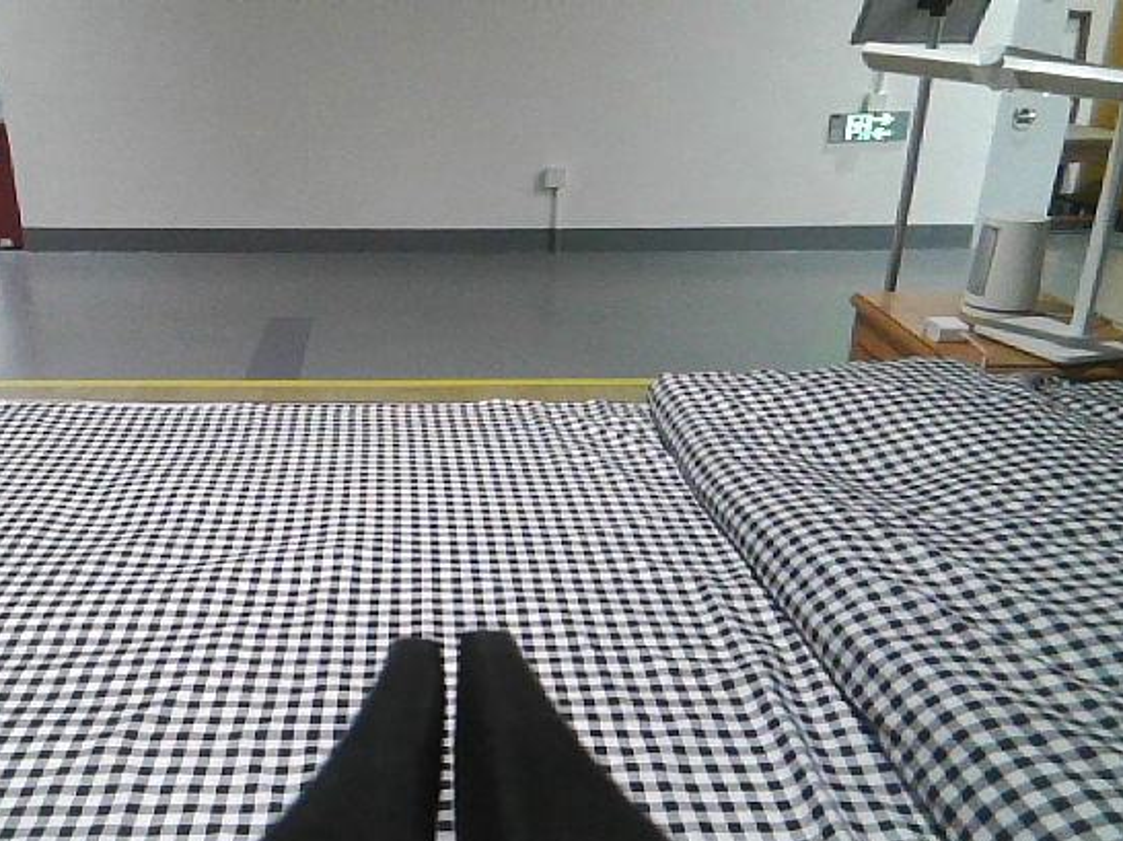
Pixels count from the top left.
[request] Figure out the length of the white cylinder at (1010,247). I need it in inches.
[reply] 6.6 in
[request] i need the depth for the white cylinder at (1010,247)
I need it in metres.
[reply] 1.864 m
